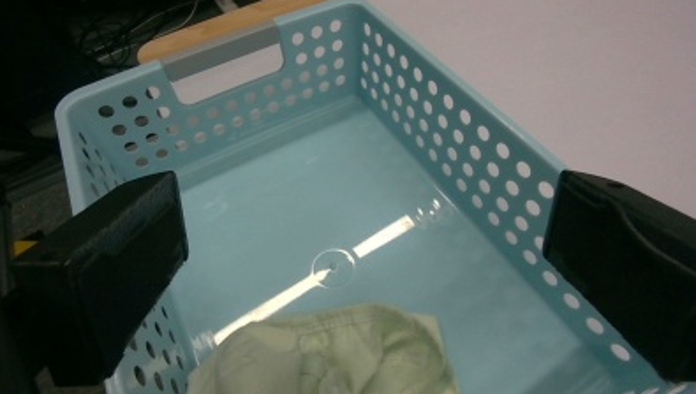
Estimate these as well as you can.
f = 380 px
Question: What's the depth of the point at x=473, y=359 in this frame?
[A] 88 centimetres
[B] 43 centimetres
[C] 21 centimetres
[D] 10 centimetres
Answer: C

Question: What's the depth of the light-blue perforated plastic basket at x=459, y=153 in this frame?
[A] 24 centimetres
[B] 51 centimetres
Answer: A

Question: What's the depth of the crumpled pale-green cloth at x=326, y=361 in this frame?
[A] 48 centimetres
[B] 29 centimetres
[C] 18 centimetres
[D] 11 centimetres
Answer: C

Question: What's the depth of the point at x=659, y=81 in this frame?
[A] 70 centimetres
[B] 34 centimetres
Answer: B

